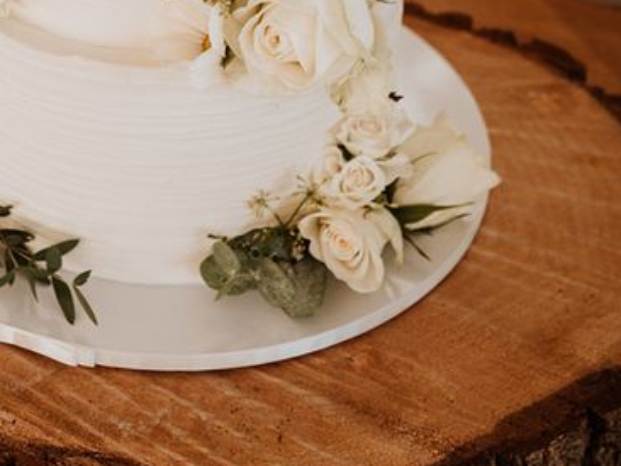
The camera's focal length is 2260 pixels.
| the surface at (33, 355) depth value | 109 cm |
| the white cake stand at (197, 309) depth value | 110 cm |
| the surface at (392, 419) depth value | 105 cm |
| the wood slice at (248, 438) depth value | 105 cm |
